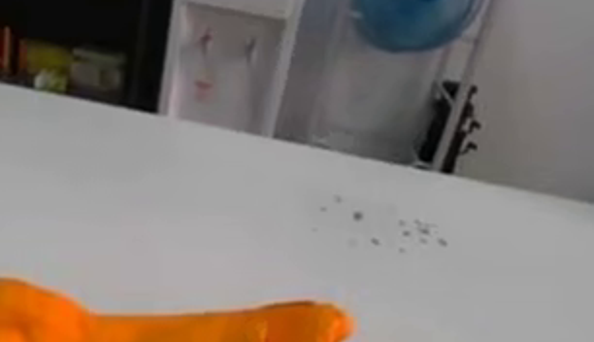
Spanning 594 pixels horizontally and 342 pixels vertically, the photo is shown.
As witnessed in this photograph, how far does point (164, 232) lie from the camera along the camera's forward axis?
45.0 centimetres

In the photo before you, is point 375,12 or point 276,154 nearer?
point 276,154

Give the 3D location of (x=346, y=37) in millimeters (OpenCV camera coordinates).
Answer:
(129, -370, 1922)

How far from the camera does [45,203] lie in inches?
17.57

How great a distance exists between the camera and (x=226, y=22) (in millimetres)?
1523

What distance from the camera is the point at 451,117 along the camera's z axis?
66.26 inches

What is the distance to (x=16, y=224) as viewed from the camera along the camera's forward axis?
408mm

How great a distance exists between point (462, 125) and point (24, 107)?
4.858 feet

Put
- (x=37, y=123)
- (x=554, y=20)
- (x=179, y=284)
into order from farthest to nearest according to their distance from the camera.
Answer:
(x=554, y=20) > (x=37, y=123) > (x=179, y=284)

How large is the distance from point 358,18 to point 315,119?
45.4cm

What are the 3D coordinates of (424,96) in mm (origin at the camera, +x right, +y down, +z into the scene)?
(355, -209, 1984)

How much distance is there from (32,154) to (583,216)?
532mm

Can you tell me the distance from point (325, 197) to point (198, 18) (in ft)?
3.41

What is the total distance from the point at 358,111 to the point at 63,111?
1.44m

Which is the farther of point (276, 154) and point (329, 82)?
point (329, 82)

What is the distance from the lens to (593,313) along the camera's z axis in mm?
495

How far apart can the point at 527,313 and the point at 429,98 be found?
1554 millimetres

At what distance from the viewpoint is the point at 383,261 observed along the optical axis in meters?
0.49

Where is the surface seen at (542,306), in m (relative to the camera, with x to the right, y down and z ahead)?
(0.174, 0.098, 0.488)

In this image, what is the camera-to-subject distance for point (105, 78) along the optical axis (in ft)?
5.88

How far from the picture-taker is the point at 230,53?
1559 mm

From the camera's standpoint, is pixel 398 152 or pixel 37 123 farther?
pixel 398 152

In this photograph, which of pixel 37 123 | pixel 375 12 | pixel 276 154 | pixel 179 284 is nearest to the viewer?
pixel 179 284
